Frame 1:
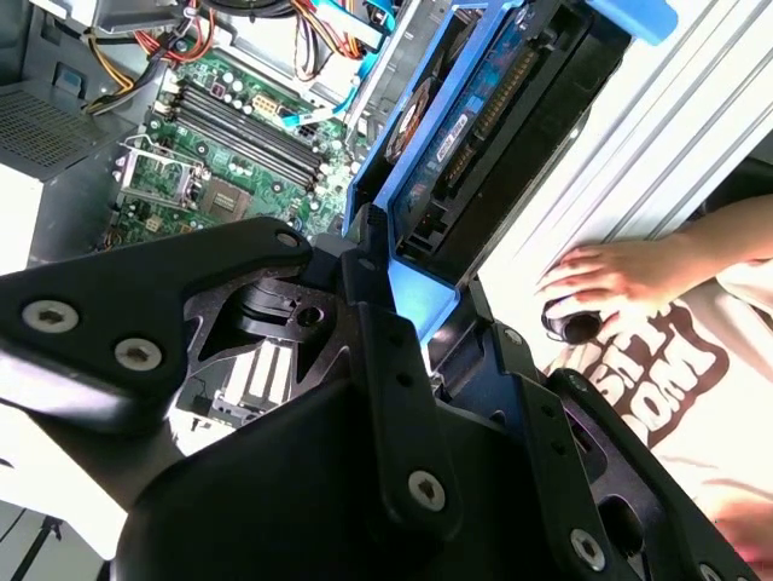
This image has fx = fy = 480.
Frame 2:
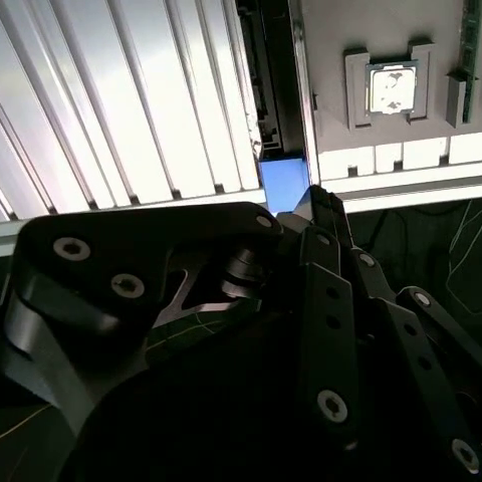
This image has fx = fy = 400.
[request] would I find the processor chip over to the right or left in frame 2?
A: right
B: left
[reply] A
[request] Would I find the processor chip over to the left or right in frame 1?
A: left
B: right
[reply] A
